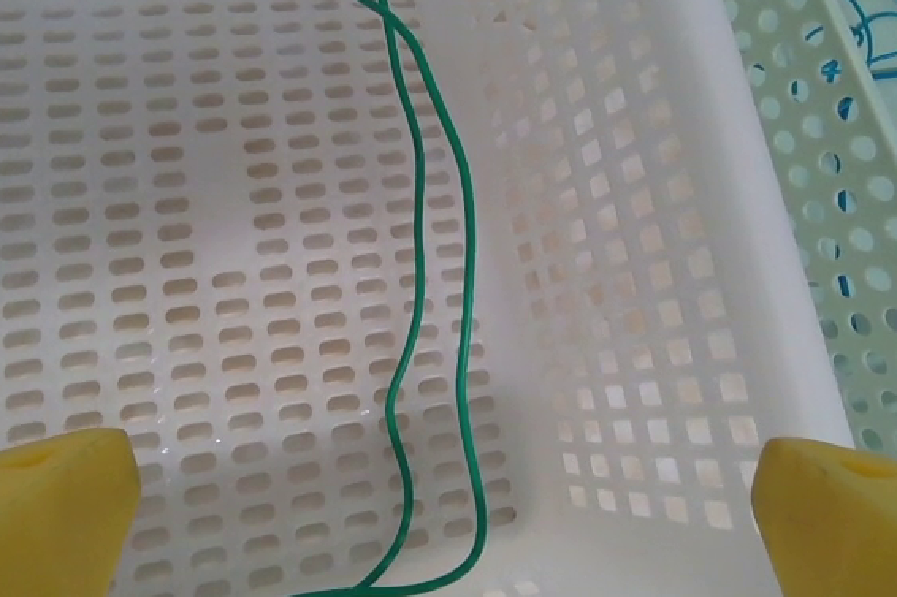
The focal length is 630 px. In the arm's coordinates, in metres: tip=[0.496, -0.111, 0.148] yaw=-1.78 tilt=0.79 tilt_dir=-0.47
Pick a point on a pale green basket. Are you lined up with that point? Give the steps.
Pale green basket: pixel (869, 239)
Going straight down, the gripper lands at: (350, 447)
Error right in the image ≈ 0.168 m
Error up in the image ≈ 0.068 m
Image right, in the arm's axes = (cos(yaw), sin(yaw)) = (cos(-1.78), sin(-1.78)) = (-0.208, -0.978)
Image up, in the arm's axes = (-sin(yaw), cos(yaw)) = (0.978, -0.208)
Move = error right × image right + error up × image up = 0.168 × (-0.208, -0.978) + 0.068 × (0.978, -0.208) = (0.032, -0.178) m
Target = tip + move = (0.496, -0.111) + (0.032, -0.178) = (0.528, -0.289) m
Distance to move = √(0.032² + (-0.178)²) = 0.181 m
Lined up (within 0.02 m)? 0.181 ≥ 0.02, so no
